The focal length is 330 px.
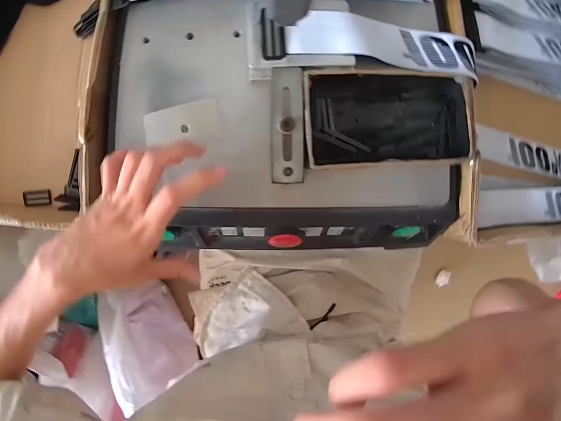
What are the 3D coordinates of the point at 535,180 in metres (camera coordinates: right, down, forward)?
(0.394, -0.035, 0.401)

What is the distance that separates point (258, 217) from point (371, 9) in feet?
0.935

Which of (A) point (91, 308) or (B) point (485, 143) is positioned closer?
(B) point (485, 143)

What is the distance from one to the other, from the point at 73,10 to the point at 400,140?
1.598 ft

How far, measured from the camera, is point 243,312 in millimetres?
460

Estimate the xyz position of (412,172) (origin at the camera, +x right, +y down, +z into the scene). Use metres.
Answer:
(0.134, -0.037, 0.315)

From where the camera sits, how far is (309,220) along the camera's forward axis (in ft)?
1.157

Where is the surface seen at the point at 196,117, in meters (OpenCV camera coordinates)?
(-0.083, -0.091, 0.313)

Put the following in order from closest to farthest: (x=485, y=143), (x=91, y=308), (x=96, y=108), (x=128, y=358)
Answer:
(x=96, y=108)
(x=485, y=143)
(x=128, y=358)
(x=91, y=308)

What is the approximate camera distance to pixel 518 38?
327mm

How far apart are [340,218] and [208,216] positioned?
143mm

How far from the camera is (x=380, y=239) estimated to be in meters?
0.392

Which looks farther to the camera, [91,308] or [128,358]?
[91,308]

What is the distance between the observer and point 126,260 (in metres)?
0.244

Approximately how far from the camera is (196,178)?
245 millimetres

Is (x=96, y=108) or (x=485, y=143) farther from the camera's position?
(x=485, y=143)

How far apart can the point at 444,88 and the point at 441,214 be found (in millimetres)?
141

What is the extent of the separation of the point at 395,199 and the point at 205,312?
31.8 centimetres

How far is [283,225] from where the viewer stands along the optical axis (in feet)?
1.167

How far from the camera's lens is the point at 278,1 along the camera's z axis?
177mm

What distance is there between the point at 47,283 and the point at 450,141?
414 millimetres

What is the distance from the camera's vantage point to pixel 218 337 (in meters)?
0.464

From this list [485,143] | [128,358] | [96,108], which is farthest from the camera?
[128,358]
